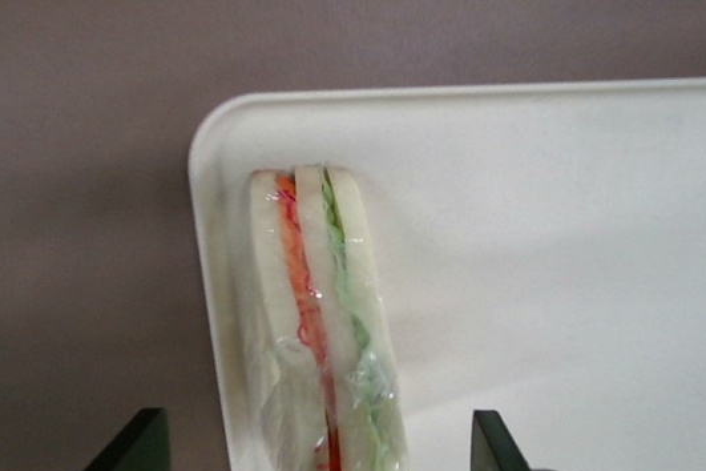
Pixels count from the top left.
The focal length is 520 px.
**Question:** how much distance between gripper fingers and the large flat cream-beige rectangular tray at column 625, row 258
**Answer:** 7.2in.

